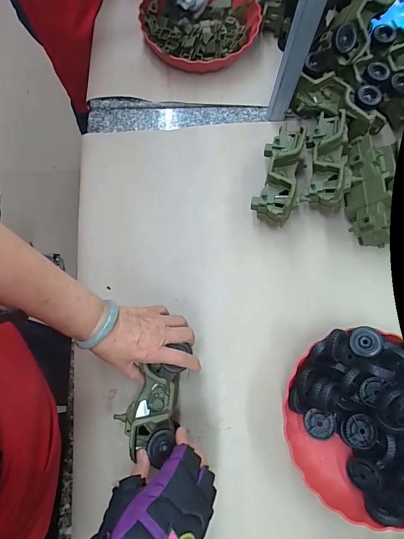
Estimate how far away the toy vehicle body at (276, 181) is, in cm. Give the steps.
Opposite edges: (293, 126), (269, 224)
Actual size ≈ 17.3 cm
Size in the image = sqrt((293 - 269)^2 + (224 - 126)^2) = 101 px
Focal length ≈ 320 px
Distance from the camera = focal length * actual size / size in the image = 320 * 17.3 / 101 = 54.8 cm
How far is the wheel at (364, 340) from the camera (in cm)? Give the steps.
Opposite edges: (348, 342), (383, 342)
Actual size ≈ 4.9 cm
Size in the image = 383 - 348 = 35 px
Distance from the camera = focal length * actual size / size in the image = 320 * 4.9 / 35 = 44.8 cm
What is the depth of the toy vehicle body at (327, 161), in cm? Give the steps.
Opposite edges: (341, 110), (328, 211)
Actual size ≈ 17.8 cm
Size in the image = sqrt((341 - 328)^2 + (211 - 110)^2) = 102 px
Distance from the camera = focal length * actual size / size in the image = 320 * 17.8 / 102 = 55.8 cm
